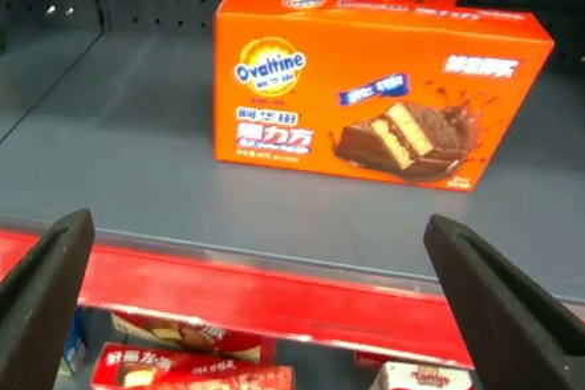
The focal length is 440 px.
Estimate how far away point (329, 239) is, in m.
0.264
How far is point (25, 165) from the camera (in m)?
0.313
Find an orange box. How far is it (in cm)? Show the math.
Location: (373, 88)
Edges: (215, 76), (519, 104)
Size in pixels = √((519 - 215)² + (104 - 76)²) = 305 px
Actual size ≈ 18.0 cm
Distance = focal length × actual size / size in pixels = 440 × 18.0 / 305 = 26.0 cm
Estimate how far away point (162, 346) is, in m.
0.617
